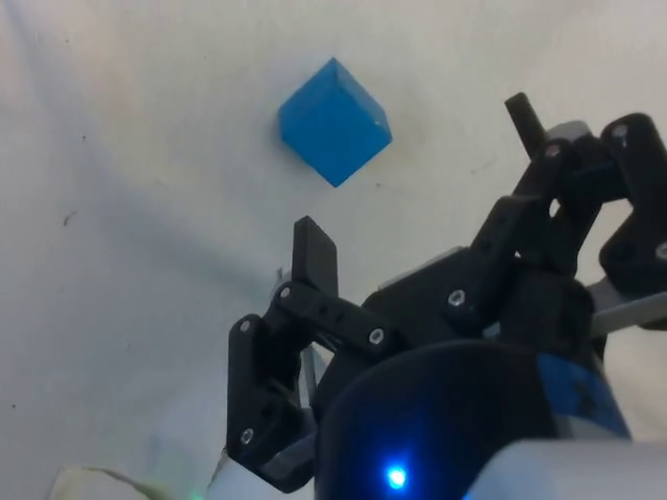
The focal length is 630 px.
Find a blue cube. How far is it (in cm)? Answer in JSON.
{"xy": [335, 125], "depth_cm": 37.6}
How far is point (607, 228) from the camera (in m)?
0.478
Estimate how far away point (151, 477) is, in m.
0.629
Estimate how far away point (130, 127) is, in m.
0.420
